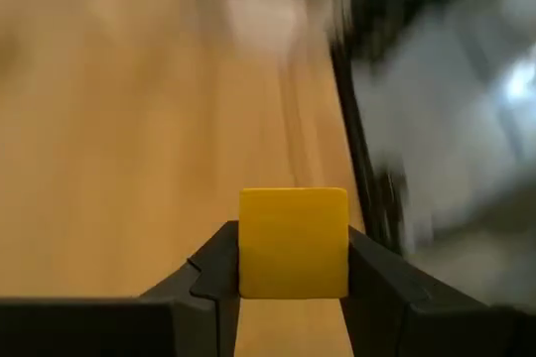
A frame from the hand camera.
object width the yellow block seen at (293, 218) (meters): 0.029
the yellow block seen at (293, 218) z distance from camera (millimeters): 88
